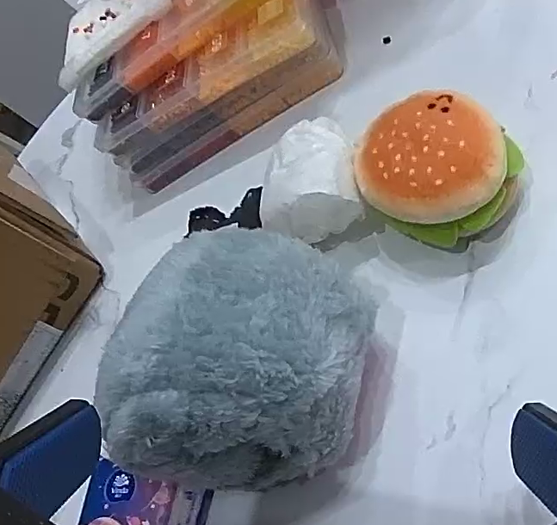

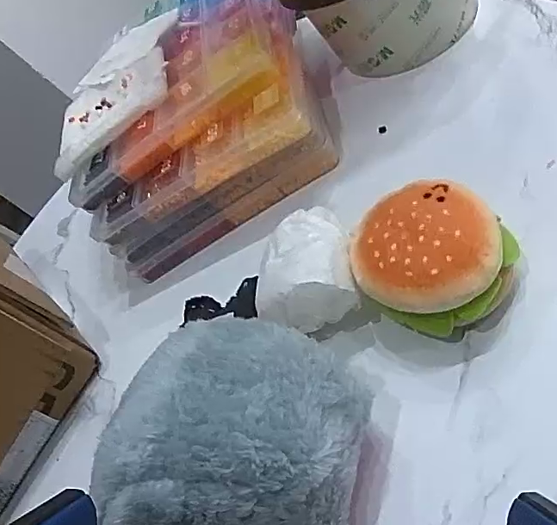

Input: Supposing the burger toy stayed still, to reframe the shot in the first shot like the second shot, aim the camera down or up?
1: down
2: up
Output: 2
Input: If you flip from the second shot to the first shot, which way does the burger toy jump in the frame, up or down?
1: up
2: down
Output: 1
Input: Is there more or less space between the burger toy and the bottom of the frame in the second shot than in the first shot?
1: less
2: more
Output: 1
